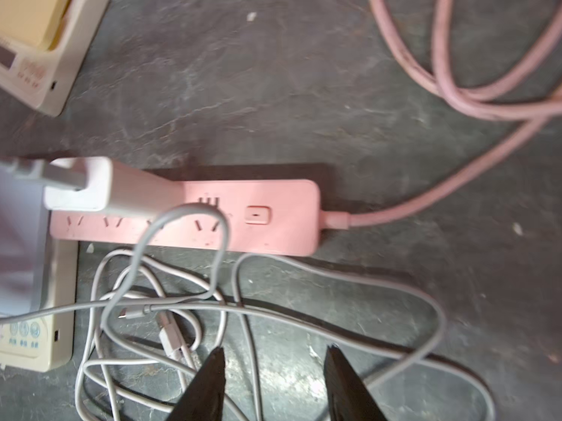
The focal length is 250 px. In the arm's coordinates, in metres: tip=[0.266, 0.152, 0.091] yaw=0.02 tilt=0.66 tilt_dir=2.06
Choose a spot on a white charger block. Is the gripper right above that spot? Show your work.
White charger block: pixel (124, 191)
Spot straight below the gripper: (313, 314)
Error right in the picture ≈ -0.082 m
Error up in the picture ≈ 0.068 m
Picture right, in the arm's axes = (cos(yaw), sin(yaw)) = (cos(0.02), sin(0.02)) = (1.000, 0.020)
Picture up, in the arm's axes = (-sin(yaw), cos(yaw)) = (-0.020, 1.000)
Move = error right * picture right + error up * picture up = -0.082 * (1.000, 0.020) + 0.068 * (-0.020, 1.000) = (-0.083, 0.066) m
Target = tip + move = (0.266, 0.152) + (-0.083, 0.066) = (0.183, 0.218) m
Distance to move = sqrt((-0.083)^2 + 0.066^2) = 0.106 m
Lined up (within 0.02 m)? 0.106 >= 0.02, so no
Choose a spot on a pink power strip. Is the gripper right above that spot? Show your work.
Pink power strip: pixel (272, 210)
Spot straight below the gripper: (313, 314)
Error right in the picture ≈ -0.019 m
Error up in the picture ≈ 0.063 m
Picture right, in the arm's axes = (cos(yaw), sin(yaw)) = (cos(0.02), sin(0.02)) = (1.000, 0.020)
Picture up, in the arm's axes = (-sin(yaw), cos(yaw)) = (-0.020, 1.000)
Move = error right * picture right + error up * picture up = -0.019 * (1.000, 0.020) + 0.063 * (-0.020, 1.000) = (-0.020, 0.063) m
Target = tip + move = (0.266, 0.152) + (-0.020, 0.063) = (0.246, 0.215) m
Distance to move = sqrt((-0.020)^2 + 0.063^2) = 0.066 m
Lined up (within 0.02 m)? 0.066 >= 0.02, so no
